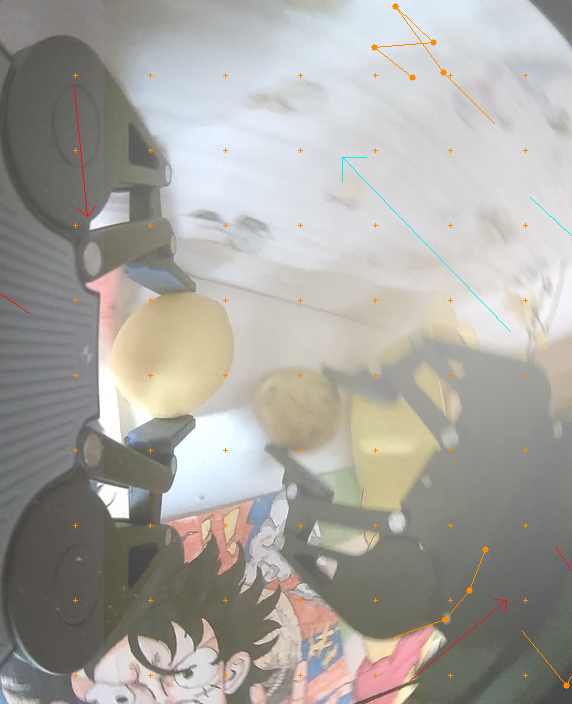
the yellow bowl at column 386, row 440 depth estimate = 0.21 m
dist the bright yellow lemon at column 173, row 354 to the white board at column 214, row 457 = 0.08 m
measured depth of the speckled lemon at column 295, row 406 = 0.18 m
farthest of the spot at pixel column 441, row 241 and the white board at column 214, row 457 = the white board at column 214, row 457
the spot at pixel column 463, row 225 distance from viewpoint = 0.13 m
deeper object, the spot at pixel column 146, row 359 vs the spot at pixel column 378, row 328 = the spot at pixel column 378, row 328
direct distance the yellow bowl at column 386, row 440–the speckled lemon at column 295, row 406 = 0.08 m
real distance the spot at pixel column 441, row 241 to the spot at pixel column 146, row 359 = 0.15 m
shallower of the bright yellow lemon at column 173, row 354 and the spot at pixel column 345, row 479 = the bright yellow lemon at column 173, row 354
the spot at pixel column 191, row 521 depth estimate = 0.15 m
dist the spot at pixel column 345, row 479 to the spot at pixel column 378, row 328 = 0.17 m
